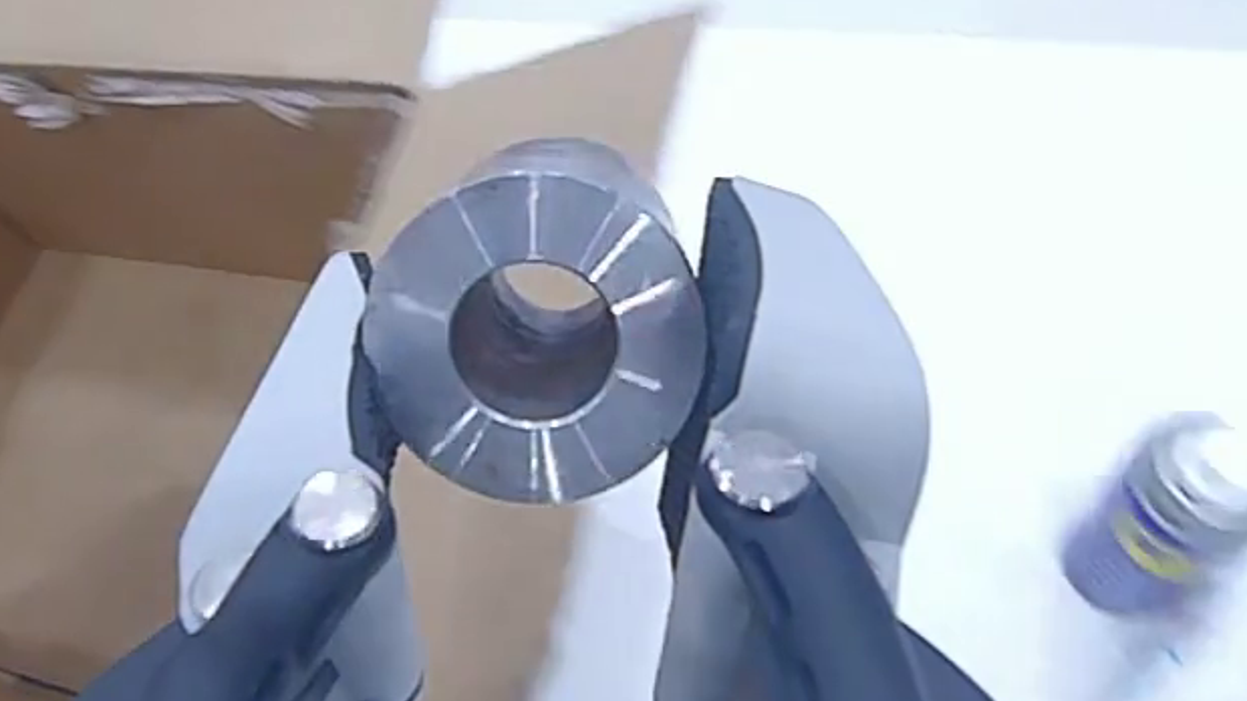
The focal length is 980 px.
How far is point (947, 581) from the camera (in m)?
0.376
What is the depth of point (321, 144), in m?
0.385
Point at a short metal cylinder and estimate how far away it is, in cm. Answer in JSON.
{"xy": [548, 236], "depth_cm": 11.1}
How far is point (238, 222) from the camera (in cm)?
46.1
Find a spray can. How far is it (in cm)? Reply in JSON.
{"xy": [1193, 502], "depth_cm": 27.3}
